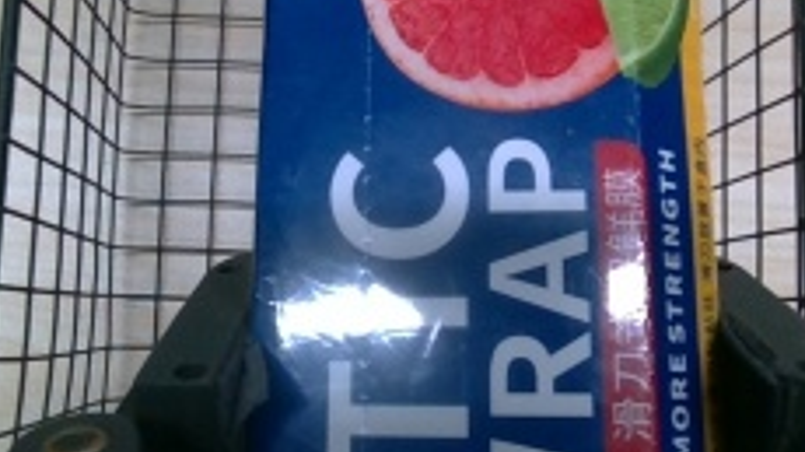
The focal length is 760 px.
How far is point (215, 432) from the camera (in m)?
0.06
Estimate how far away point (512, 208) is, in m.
0.07
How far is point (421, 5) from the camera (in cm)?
7.3
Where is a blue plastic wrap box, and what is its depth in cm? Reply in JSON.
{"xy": [477, 275], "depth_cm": 6.9}
